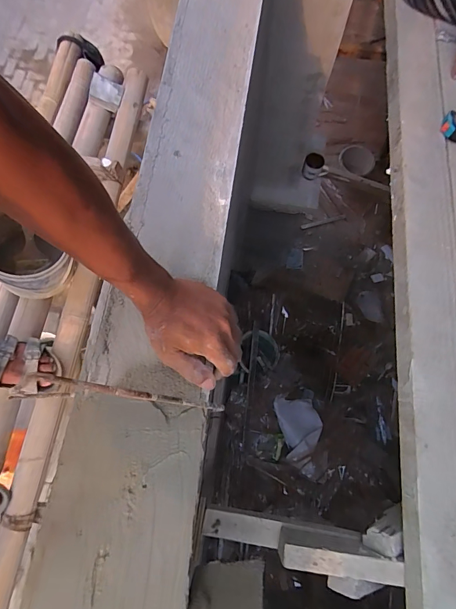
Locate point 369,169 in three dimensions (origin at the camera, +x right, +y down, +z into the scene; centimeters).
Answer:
(85.1, -80.6, 213.9)

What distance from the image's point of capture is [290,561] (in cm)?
65.1

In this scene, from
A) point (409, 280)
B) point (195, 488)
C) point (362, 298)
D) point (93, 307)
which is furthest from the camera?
point (362, 298)

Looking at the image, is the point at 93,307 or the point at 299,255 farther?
the point at 299,255

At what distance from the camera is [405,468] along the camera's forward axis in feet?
2.18

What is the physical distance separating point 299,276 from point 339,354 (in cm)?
50.1

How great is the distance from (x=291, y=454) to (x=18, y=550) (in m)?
1.18

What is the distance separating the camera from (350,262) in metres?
2.10

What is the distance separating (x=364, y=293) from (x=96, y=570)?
193.7 centimetres

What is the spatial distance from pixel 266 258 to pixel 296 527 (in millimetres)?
1606

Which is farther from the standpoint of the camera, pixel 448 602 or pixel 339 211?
pixel 339 211

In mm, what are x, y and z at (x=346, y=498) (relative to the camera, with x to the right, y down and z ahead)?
(569, 929, 1699)

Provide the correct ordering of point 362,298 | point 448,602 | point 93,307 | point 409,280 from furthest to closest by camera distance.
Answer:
1. point 362,298
2. point 93,307
3. point 409,280
4. point 448,602

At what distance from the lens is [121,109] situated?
102.8cm

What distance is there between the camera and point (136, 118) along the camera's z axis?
1.04 meters

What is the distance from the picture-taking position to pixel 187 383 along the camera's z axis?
39.2cm

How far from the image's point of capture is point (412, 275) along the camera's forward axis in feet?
2.48

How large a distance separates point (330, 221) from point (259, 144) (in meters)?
1.09

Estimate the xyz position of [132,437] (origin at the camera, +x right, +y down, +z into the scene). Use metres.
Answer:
(-0.098, 0.137, 0.373)

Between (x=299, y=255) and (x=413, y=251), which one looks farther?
(x=299, y=255)

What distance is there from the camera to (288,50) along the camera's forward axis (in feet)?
2.86

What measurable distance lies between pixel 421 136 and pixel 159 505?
3.080 feet

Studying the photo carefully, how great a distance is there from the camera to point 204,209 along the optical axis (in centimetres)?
45.5
